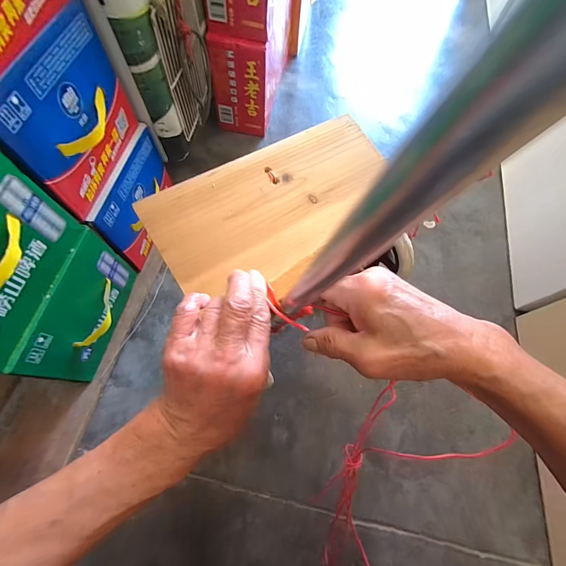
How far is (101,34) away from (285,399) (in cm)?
57.4

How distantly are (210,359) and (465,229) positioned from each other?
670 millimetres

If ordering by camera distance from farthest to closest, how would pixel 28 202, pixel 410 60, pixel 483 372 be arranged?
1. pixel 410 60
2. pixel 28 202
3. pixel 483 372

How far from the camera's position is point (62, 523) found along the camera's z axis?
174mm

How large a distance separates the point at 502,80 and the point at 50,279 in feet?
4.241

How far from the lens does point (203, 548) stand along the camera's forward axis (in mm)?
426

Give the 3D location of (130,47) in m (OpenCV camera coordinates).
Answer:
(-0.207, -0.322, 0.398)

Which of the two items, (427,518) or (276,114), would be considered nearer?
(427,518)

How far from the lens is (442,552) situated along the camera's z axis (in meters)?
0.430

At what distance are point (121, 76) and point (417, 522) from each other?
781mm

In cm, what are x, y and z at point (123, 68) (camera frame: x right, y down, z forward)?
(-22.0, -29.5, 40.3)

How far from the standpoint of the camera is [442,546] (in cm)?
43.3

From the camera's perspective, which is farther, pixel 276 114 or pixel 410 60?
pixel 410 60

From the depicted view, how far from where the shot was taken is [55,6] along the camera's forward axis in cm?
30.8

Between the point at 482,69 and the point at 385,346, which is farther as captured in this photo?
the point at 482,69

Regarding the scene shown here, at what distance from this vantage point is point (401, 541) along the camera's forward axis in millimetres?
436

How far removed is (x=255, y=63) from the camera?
59.6 cm

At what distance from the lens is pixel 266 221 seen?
0.397 m

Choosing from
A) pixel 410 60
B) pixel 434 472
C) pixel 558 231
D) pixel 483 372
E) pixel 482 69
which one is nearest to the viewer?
pixel 483 372

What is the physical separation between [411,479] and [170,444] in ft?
1.450

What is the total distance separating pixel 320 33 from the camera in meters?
0.978

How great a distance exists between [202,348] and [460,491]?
1.703 ft

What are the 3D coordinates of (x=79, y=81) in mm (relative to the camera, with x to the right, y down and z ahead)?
(-248, -246, 357)
